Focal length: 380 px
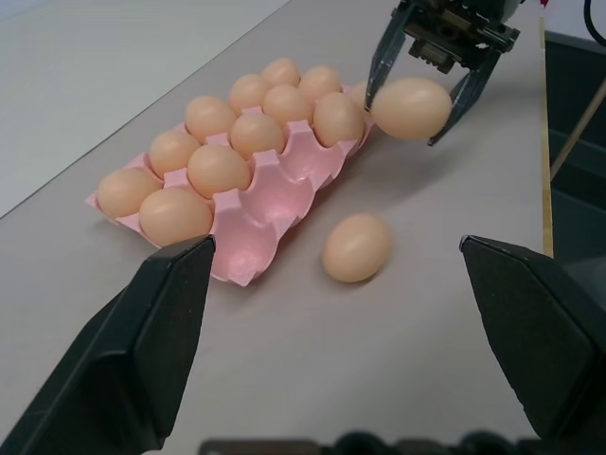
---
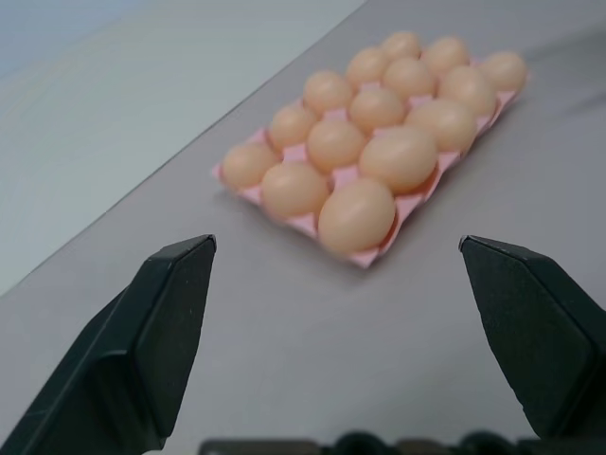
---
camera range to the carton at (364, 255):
20 centimetres
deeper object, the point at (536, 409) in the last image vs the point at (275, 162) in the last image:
The point at (275, 162) in the last image
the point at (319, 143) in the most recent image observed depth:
24 centimetres
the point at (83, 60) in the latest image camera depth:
51 centimetres
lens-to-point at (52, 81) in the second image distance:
48 centimetres
